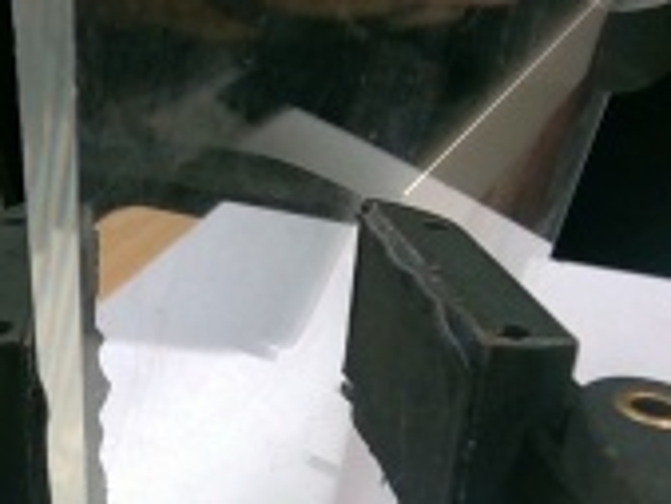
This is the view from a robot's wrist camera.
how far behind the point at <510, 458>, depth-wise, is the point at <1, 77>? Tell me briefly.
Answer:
139.5 centimeters more distance.
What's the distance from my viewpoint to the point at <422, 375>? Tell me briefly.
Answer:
About 9.6 centimeters.
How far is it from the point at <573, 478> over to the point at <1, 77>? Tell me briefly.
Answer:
Looks like 156.7 centimeters.
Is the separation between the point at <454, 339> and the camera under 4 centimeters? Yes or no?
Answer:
no
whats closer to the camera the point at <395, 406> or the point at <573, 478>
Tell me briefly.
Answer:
the point at <573, 478>
